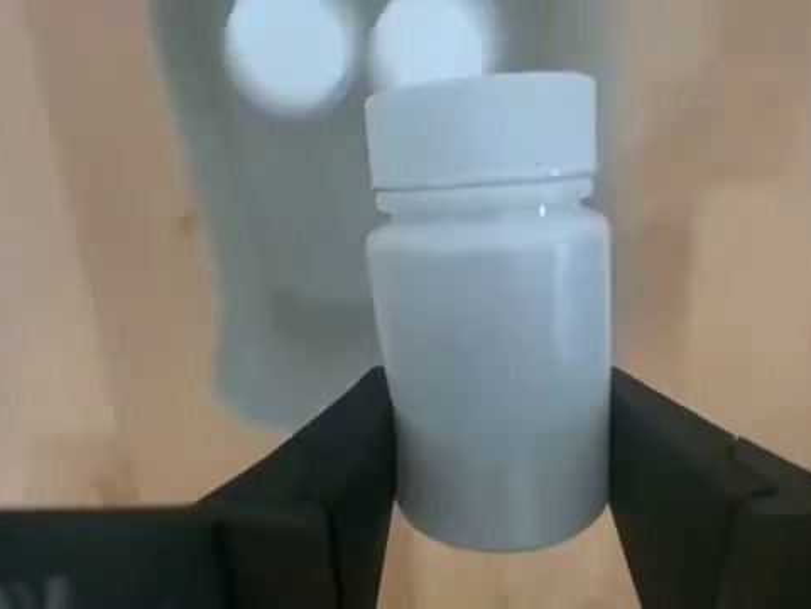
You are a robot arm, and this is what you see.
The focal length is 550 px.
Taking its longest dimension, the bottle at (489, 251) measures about 73 mm.
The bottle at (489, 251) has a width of 38 mm.
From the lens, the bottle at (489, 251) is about 78 mm away.
